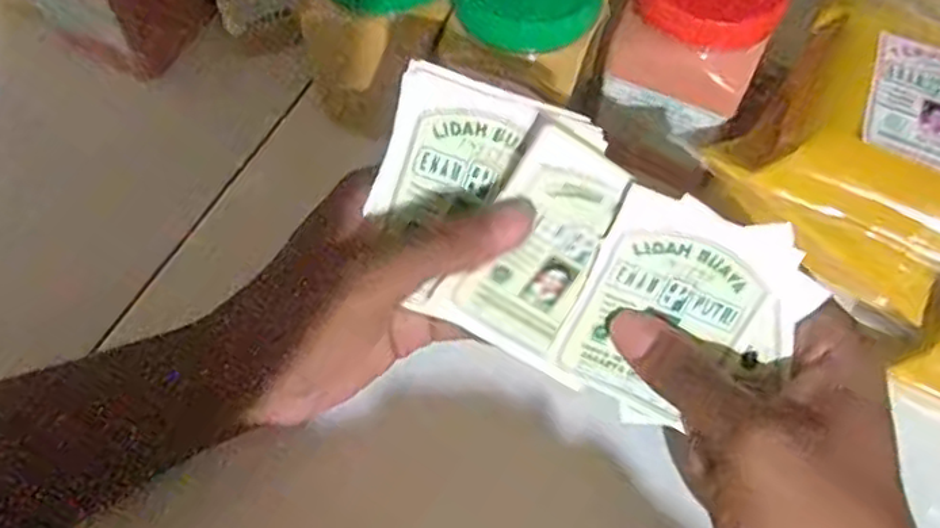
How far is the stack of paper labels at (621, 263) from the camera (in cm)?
27.8
